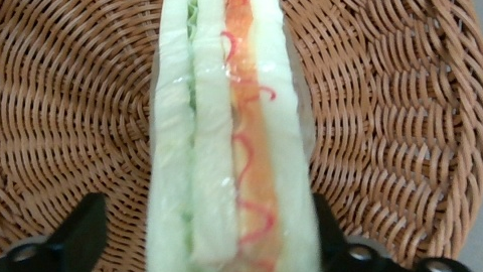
> Should the hand be moved left or right to match up with the basket weave located at (x=33, y=34)?
left
> How far does the sandwich located at (x=224, y=135) sit from the gripper fingertips? In centimeters, please. Round it. Just the number.
5
> What's the vertical misalignment between the gripper heading and the basket weave located at (x=33, y=34), seen in the wrist cam? In centimeters, please. Round it. Just the number. Count down as positive.
-7
> With 3 cm more along my pointing direction, would I still be short of the basket weave located at (x=33, y=34)?
yes
